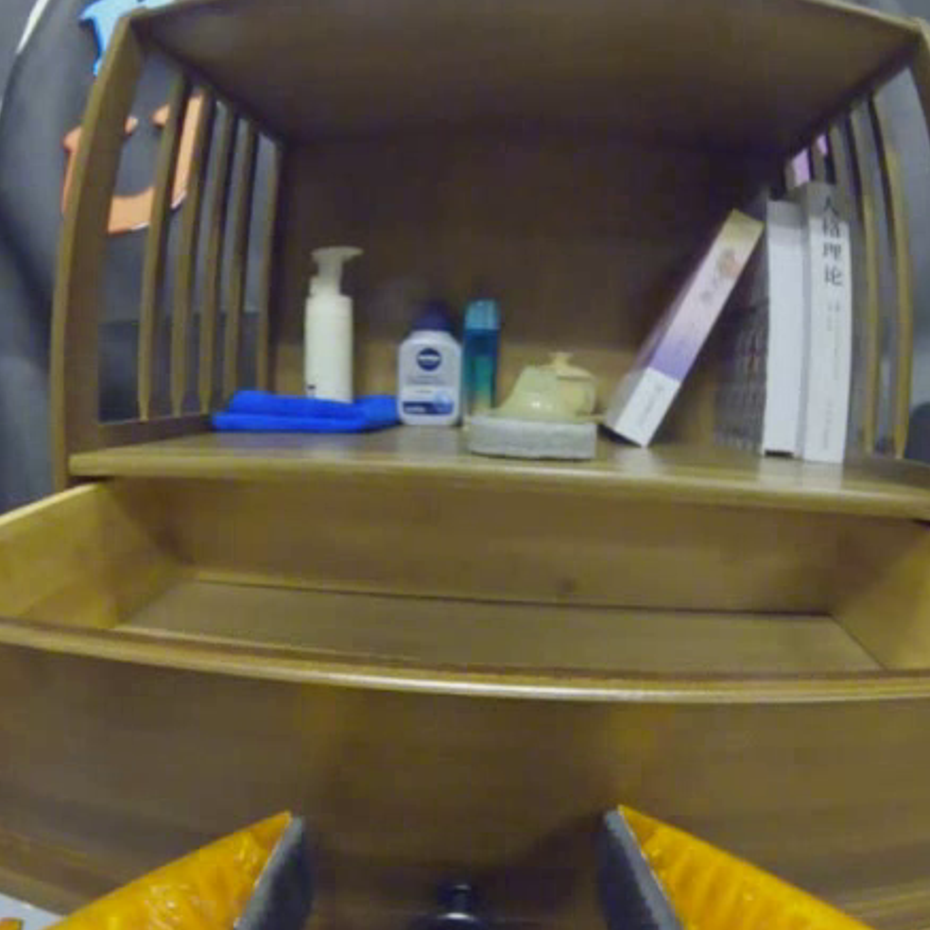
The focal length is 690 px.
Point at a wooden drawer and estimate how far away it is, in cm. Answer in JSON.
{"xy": [478, 754], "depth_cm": 13.1}
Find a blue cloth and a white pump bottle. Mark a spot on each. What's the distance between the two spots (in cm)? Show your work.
Blue cloth: at (300, 415), depth ≈ 55.4 cm
White pump bottle: at (332, 325), depth ≈ 60.1 cm
Difference in the image plane ≈ 11.1 cm
Depth difference = 60.1 − 55.4 = 4.7 cm
Distance = √(difference in the image plane² + depth difference²) = √(11.1² + 4.7²) = 12.1 cm
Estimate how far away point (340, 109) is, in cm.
51.1
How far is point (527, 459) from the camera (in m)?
0.378
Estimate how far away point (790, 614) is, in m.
0.456
